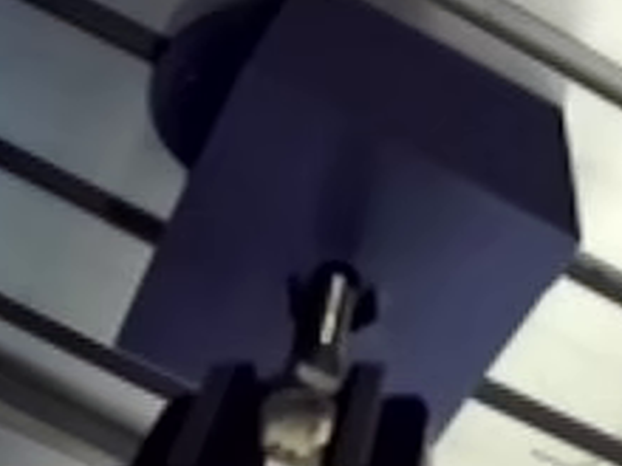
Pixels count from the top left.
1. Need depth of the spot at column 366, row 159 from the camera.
It's roughly 20.7 centimetres from the lens.
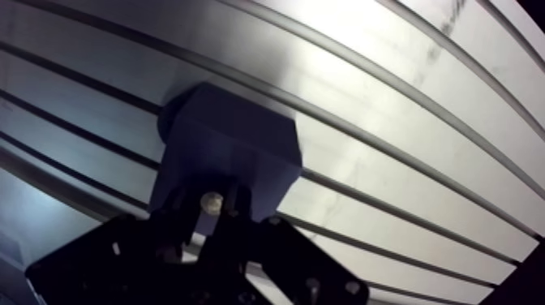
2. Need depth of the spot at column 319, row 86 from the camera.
It's roughly 21.9 centimetres from the lens.
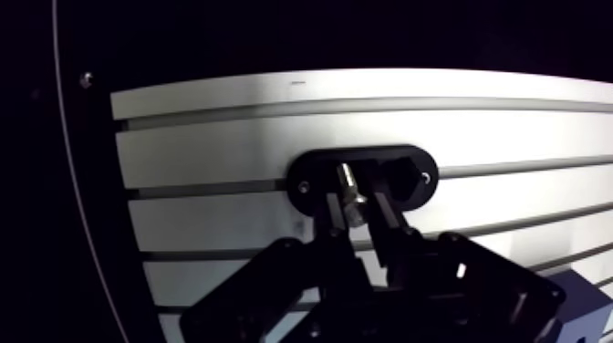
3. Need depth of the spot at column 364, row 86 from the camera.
It's roughly 22.0 centimetres from the lens.
